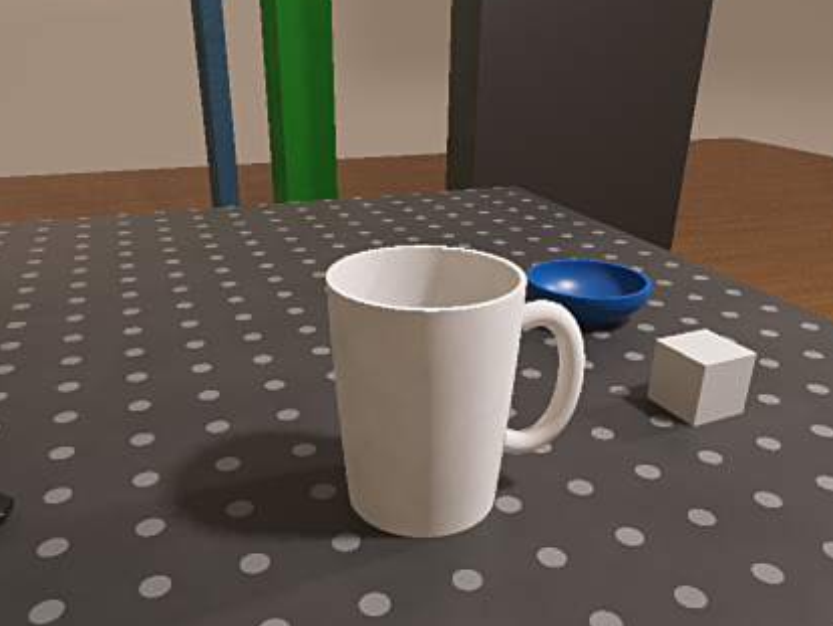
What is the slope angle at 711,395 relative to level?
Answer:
~89 deg
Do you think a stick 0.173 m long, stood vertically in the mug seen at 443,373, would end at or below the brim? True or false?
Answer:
false
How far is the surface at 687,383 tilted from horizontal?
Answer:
~90 deg
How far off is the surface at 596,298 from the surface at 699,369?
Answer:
~0.112 m
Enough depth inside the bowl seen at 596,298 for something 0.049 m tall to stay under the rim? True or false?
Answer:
false
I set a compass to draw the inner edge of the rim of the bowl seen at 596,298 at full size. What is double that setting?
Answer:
~0.077 m
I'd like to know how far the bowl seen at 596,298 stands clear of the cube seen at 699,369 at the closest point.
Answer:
~0.073 m
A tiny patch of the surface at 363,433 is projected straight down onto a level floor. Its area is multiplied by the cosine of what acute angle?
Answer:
~86 deg
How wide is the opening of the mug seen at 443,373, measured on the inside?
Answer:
~0.071 m
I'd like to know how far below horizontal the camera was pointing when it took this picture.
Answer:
~22 deg
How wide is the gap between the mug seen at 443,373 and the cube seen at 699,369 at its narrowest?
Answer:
~0.091 m
